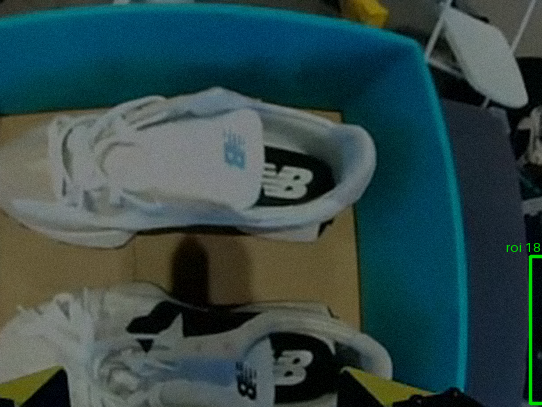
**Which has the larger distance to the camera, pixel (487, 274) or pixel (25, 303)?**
That would be pixel (487, 274).

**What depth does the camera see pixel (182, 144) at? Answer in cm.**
Roughly 22.7cm.

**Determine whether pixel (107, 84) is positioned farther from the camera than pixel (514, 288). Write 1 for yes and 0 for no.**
0

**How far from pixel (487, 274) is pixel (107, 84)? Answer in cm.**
Somewhere around 48.5cm.

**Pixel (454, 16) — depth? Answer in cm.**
Pixel (454, 16) sits about 109.8cm away.

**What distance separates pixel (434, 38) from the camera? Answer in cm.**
I'd say 109.7cm.

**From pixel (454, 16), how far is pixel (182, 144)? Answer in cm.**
They're about 129.4cm apart.

